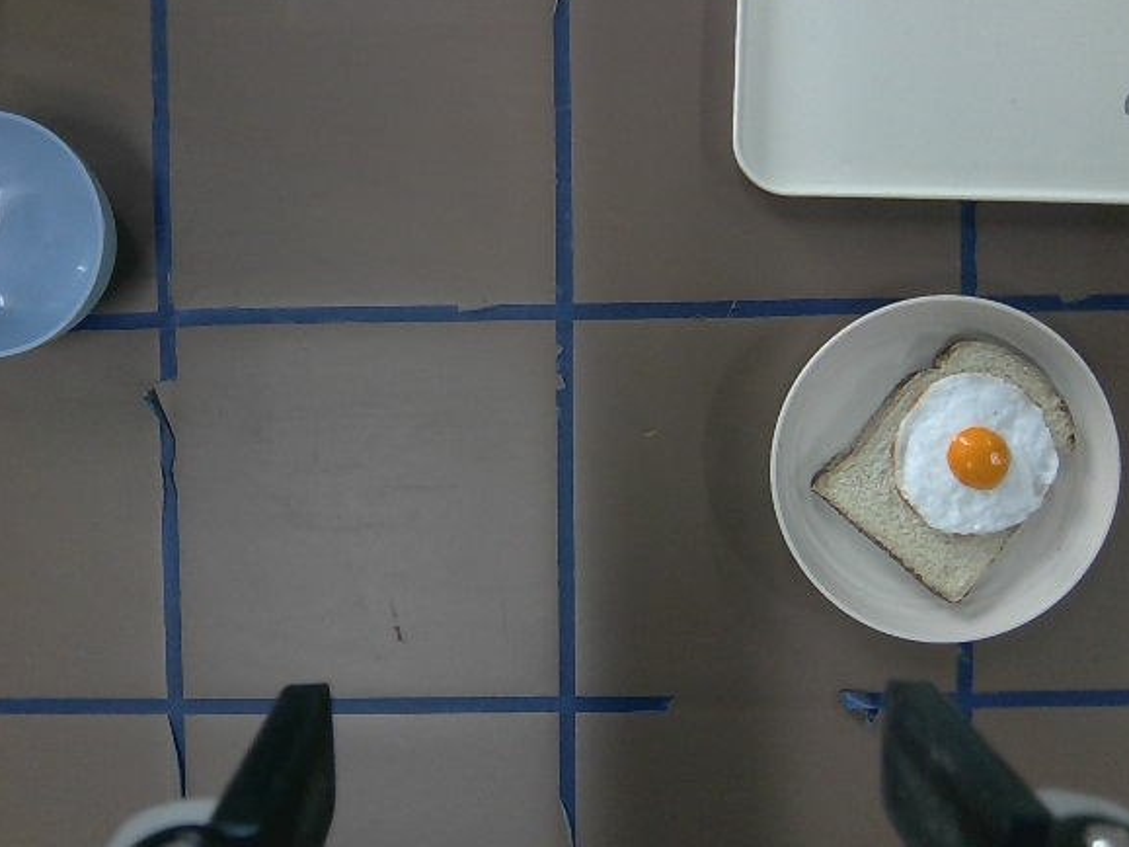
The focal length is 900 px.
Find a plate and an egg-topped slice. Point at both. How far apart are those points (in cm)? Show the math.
Plate: pixel (895, 340), depth ≈ 52.6 cm
Egg-topped slice: pixel (973, 447), depth ≈ 50.7 cm
Difference in the image plane ≈ 7.1 cm
Depth difference = 52.6 - 50.7 = 1.9 cm
Distance = √(difference in the image plane² + depth difference²) = √(7.1² + 1.9²) = 7.3 cm
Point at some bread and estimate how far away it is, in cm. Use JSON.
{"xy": [856, 484], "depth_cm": 52.1}
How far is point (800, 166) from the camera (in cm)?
53.4
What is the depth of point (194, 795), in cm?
55.4
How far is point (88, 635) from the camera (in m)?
0.551
